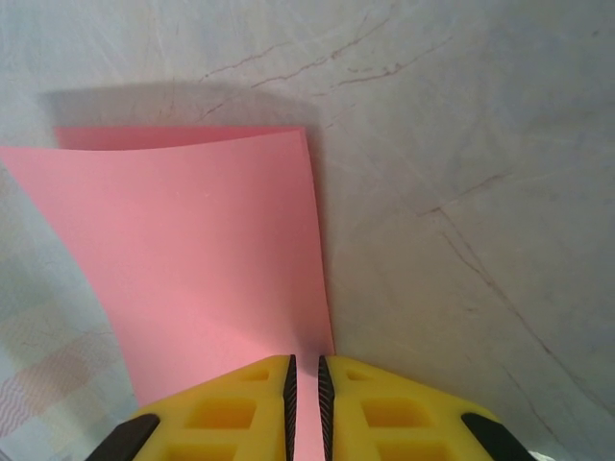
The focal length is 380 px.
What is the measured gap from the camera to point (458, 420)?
0.061 meters

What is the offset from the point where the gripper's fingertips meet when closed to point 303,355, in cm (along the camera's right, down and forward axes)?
(-0.1, -0.4, 0.1)

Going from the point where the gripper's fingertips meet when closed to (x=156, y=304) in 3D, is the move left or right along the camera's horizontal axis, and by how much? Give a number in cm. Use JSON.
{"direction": "left", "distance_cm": 5.0}

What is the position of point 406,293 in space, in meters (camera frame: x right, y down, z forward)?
(0.020, 0.012, 0.073)

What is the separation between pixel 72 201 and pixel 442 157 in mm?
120

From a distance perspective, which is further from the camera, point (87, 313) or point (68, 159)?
point (87, 313)

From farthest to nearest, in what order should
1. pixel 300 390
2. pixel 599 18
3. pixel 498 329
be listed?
pixel 300 390 > pixel 498 329 > pixel 599 18

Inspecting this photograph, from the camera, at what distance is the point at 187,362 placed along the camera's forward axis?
12.7 centimetres

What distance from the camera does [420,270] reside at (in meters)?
0.069

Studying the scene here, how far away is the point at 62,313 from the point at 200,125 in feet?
0.468

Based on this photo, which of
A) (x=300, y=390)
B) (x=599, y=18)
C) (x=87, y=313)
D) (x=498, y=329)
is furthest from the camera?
(x=87, y=313)

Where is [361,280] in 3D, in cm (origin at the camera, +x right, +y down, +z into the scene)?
(1.2, 1.0, 7.7)

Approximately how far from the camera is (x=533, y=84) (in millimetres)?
50

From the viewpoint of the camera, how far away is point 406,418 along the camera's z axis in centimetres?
7.1

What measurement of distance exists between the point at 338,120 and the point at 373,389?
51mm

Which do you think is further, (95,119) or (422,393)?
(95,119)

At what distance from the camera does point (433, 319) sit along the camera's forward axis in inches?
2.82

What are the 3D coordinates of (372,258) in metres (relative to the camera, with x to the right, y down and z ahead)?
(0.014, 0.005, 0.074)

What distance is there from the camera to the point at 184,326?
11.9 cm

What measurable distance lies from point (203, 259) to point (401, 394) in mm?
58

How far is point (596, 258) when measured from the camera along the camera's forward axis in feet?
0.177

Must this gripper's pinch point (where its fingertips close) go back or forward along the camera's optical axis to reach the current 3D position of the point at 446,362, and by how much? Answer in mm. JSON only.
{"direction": "back", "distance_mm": 19}

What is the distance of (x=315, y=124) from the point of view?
70 mm

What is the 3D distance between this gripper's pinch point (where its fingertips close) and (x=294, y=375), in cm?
0.8

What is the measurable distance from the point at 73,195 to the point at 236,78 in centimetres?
8.3

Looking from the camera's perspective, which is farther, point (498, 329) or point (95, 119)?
point (95, 119)

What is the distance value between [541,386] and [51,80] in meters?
0.144
